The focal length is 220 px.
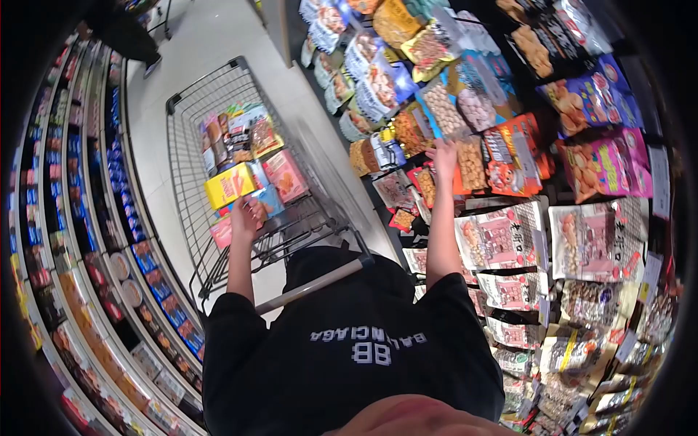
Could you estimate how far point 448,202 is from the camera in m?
0.44

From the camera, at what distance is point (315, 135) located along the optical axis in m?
1.34

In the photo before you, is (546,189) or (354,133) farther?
(354,133)

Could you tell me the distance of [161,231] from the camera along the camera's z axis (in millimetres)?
1222

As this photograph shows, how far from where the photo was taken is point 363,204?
4.639 feet

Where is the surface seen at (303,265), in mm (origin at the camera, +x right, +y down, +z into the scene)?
(-123, 103, 598)

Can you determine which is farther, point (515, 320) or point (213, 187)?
point (213, 187)

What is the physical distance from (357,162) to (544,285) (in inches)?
40.65

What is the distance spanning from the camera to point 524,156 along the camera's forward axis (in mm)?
309

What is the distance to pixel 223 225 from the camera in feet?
2.44

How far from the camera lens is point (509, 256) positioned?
0.49 metres

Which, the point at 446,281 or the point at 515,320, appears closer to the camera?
the point at 446,281

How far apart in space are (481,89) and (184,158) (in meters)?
0.95

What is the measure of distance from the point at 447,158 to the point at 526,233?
0.28 m

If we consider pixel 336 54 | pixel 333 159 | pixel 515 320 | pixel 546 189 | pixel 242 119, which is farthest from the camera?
pixel 333 159

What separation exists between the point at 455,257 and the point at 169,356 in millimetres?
1617

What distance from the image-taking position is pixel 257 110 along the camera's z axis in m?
0.81

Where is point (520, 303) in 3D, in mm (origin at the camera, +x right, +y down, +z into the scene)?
(542, 239, 519)

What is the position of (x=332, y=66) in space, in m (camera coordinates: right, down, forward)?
(-0.086, -0.883, 0.985)

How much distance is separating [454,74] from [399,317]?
53.7 centimetres

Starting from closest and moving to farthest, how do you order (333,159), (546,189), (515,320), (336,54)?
1. (546,189)
2. (515,320)
3. (336,54)
4. (333,159)

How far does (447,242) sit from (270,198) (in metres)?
0.67

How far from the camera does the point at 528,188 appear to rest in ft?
1.17
